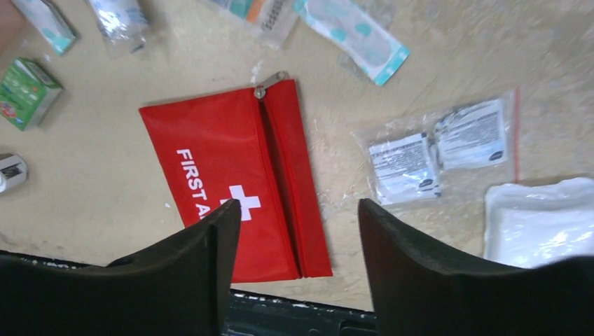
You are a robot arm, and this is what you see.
| Euclidean the red pouch near (235, 176)–the spot at pixel (223, 29) (m) | 0.12 |
| depth offset the red pouch near (235, 176) relative to the spot at pixel (438, 267) (m) | 0.20 |
| range to the spot at pixel (189, 40) (m) | 0.24 |
| foreground pick, the spot at pixel (225, 242) vs the spot at pixel (502, 146) | spot at pixel (225, 242) |
| the spot at pixel (245, 138) → the spot at pixel (502, 146) length (m) | 0.20 |
